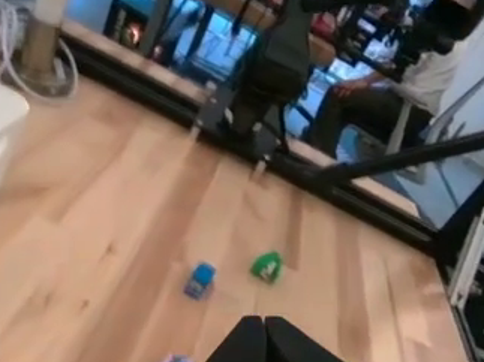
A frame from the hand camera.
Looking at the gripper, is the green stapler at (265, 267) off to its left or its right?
right
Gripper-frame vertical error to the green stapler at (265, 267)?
down by 133 mm
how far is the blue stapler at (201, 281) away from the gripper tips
324 mm
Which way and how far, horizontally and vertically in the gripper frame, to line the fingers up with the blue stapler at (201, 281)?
left by 28 mm and down by 118 mm
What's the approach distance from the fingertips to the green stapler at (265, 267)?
376 mm
